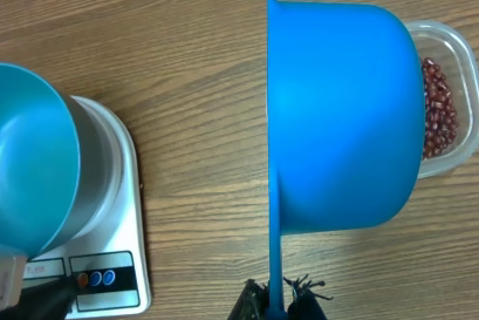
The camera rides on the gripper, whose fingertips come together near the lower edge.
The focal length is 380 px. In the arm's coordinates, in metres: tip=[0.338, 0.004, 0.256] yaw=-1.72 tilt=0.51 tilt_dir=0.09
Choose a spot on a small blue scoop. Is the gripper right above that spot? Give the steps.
Small blue scoop: pixel (344, 122)
Going straight down, the gripper lands at: (326, 224)
Offset right in the image: about 0.013 m
Offset up in the image: about 0.045 m
Image right, in the arm's axes = (cos(yaw), sin(yaw)) = (cos(-1.72), sin(-1.72)) = (-0.149, -0.989)
Image up, in the arm's axes = (-sin(yaw), cos(yaw)) = (0.989, -0.149)
Move = offset right * image right + offset up * image up = 0.013 * (-0.149, -0.989) + 0.045 * (0.989, -0.149) = (0.043, -0.020) m
New position = tip + move = (0.338, 0.004) + (0.043, -0.020) = (0.381, -0.016) m
Length of the move = sqrt(0.043^2 + (-0.020)^2) = 0.047 m
Lined up (within 0.02 m)? 0.047 >= 0.02, so no
